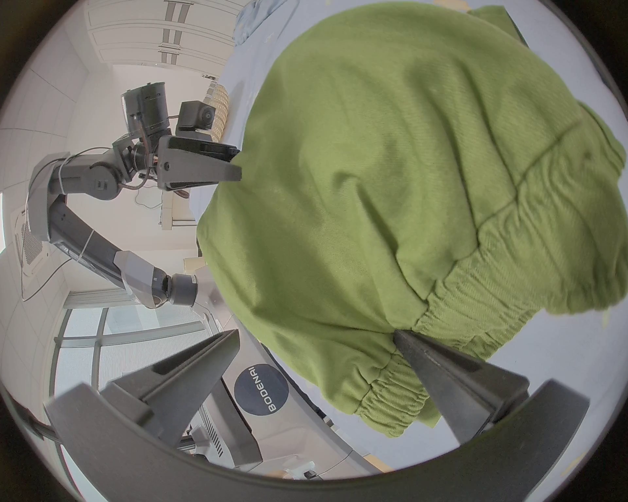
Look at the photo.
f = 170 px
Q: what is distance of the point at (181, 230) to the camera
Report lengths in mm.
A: Estimated at 2622 mm.
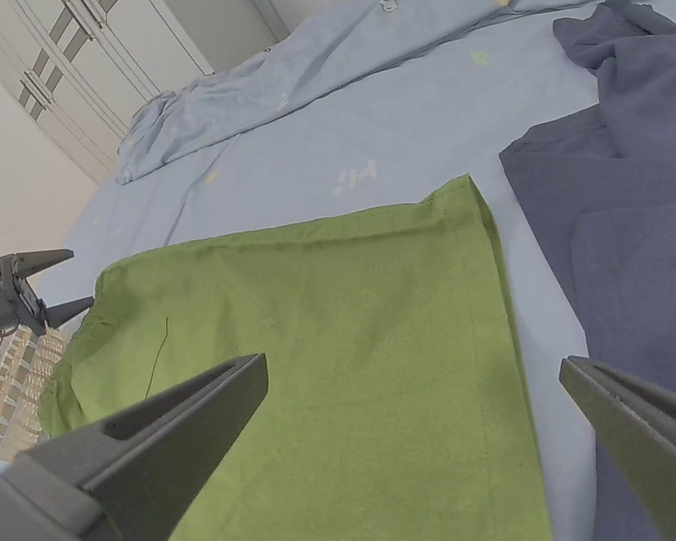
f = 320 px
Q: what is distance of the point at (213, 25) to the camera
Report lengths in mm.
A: Estimated at 1027 mm.
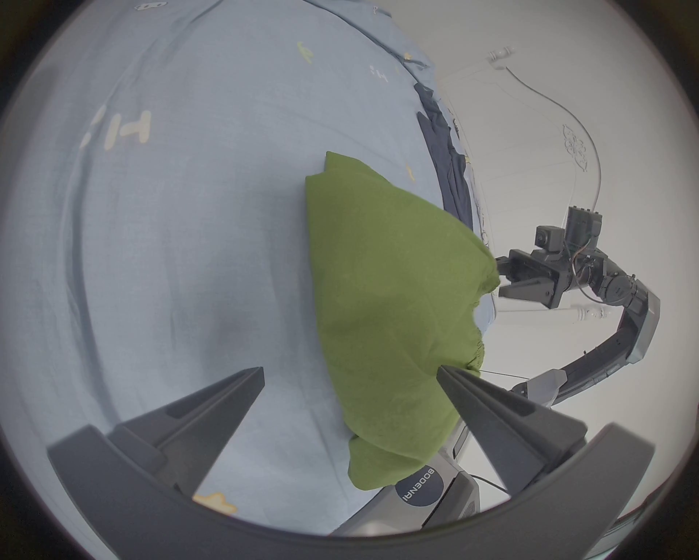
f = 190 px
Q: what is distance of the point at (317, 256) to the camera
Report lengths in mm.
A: Estimated at 122 mm.
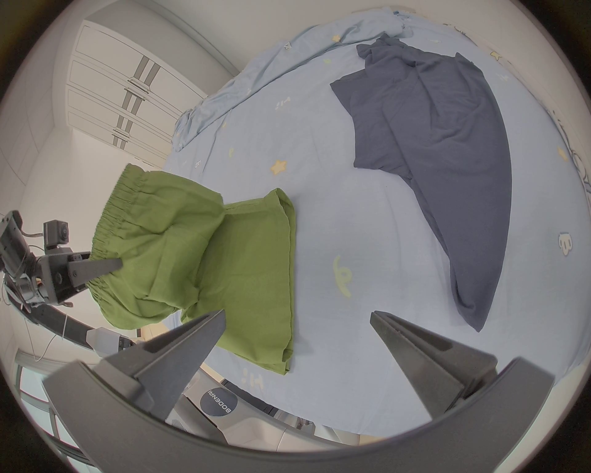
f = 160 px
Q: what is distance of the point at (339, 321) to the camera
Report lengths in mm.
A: Estimated at 182 mm.
